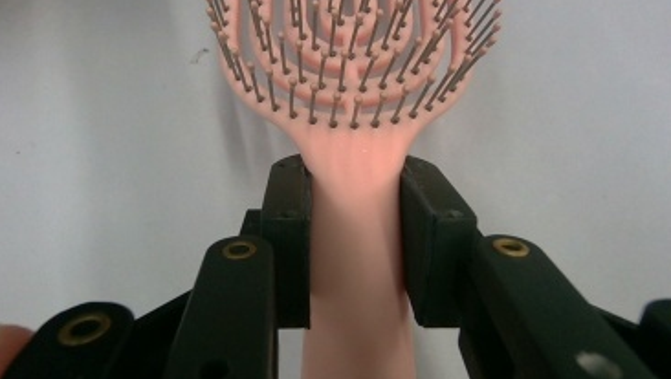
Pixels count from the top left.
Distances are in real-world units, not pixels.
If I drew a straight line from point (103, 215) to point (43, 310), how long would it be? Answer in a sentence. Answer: As the crow flies, point (103, 215) to point (43, 310) is 3.5cm.
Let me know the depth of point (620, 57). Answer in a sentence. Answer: The camera sees point (620, 57) at a depth of 15.2cm.
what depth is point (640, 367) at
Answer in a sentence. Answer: The range from the camera to point (640, 367) is 4.9cm.
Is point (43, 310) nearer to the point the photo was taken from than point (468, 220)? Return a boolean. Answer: false
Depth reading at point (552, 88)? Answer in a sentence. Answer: The range from the camera to point (552, 88) is 14.8cm.
